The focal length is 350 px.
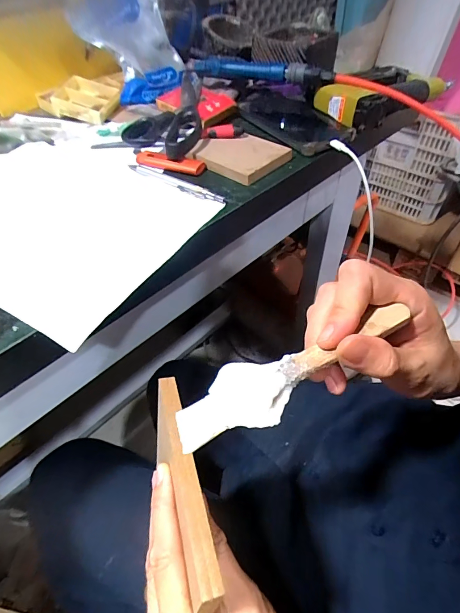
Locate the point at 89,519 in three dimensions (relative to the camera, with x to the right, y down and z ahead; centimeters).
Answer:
(-14.9, 22.5, 36.5)

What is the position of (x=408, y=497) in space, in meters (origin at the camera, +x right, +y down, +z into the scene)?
(0.160, 0.171, 0.309)

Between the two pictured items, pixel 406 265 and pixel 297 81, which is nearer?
pixel 297 81

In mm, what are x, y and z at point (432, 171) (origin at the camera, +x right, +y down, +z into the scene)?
(700, -466, 1195)

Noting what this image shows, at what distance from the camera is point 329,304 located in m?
0.196

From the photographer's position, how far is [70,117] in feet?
1.615

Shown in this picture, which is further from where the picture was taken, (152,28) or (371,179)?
(371,179)

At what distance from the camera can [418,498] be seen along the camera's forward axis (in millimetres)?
297

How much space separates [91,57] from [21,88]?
0.119 meters

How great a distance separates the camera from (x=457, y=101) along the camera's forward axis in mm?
1185

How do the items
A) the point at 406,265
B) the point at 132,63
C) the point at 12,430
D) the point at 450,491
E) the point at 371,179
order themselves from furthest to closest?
the point at 371,179
the point at 406,265
the point at 132,63
the point at 12,430
the point at 450,491

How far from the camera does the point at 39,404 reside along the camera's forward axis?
337mm

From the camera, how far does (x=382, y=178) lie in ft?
4.264

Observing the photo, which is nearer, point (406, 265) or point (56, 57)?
point (56, 57)

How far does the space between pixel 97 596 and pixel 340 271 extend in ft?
1.402

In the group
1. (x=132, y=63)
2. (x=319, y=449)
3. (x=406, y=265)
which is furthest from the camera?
(x=406, y=265)

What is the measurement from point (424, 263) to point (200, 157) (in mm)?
1056

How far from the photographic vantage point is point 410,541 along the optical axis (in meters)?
0.285

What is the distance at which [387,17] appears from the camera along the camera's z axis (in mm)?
1263

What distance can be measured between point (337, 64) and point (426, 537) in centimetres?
142.4

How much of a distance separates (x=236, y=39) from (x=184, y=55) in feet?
0.395

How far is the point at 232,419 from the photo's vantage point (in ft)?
0.580

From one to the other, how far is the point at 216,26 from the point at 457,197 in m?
1.033
